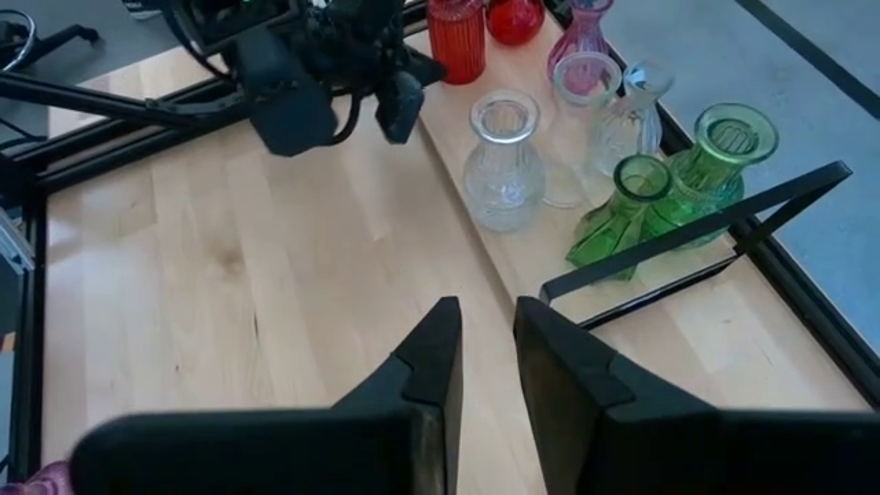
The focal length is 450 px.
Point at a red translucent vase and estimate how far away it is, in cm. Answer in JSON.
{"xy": [457, 26], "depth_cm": 45.4}
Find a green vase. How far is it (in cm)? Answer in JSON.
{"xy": [609, 234], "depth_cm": 34.2}
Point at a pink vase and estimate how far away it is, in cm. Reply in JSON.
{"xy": [582, 39], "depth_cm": 41.6}
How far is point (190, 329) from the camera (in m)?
0.469
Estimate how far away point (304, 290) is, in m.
0.473
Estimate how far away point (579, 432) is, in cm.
6.6
